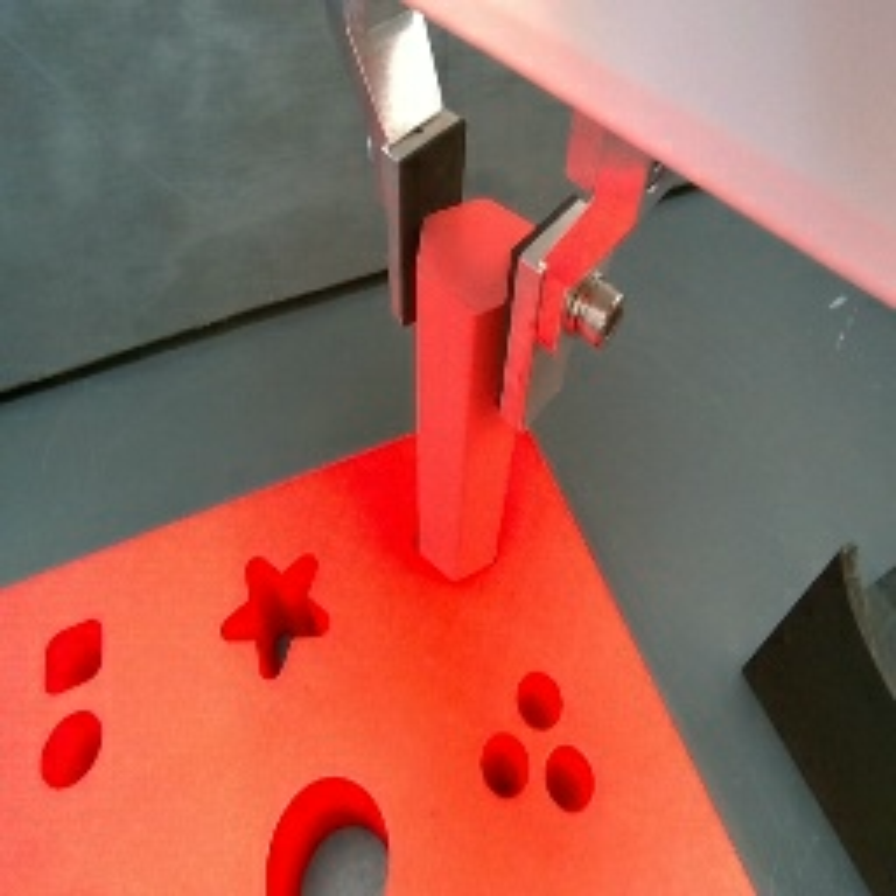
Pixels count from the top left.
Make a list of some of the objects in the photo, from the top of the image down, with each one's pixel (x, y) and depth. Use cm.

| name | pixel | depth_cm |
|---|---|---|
| black curved part | [820, 673] | 19.8 |
| red board with holes | [194, 705] | 18.0 |

